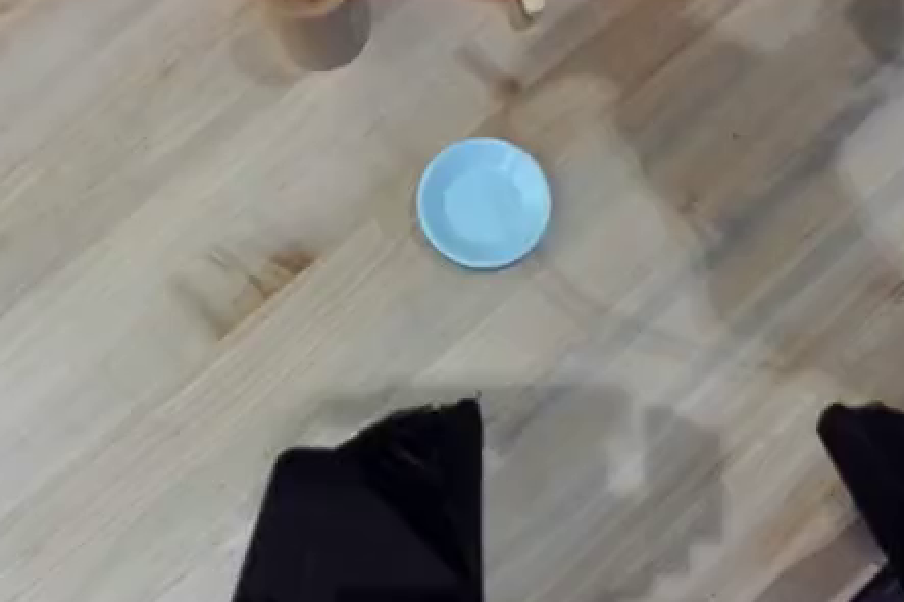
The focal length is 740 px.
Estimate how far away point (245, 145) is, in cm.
44.4
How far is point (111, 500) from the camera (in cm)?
41.9
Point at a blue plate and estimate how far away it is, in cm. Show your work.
Position in the image: (482, 190)
Opposite edges: (417, 204), (549, 204)
Size in pixels = 549 - 417 = 132 px
Real size ≈ 7.8 cm
Depth = focal length * real size / size in pixels = 740 * 7.8 / 132 = 43.7 cm
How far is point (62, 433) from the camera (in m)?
0.421
